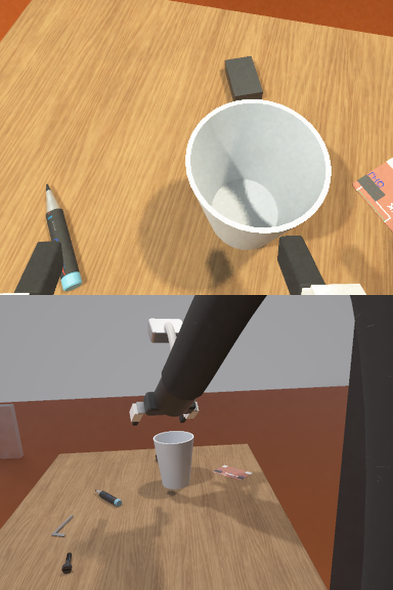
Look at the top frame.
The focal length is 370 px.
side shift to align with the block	right by 7.8 centimeters
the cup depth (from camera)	32.9 centimeters
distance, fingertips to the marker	19.9 centimeters
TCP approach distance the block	25.1 centimeters
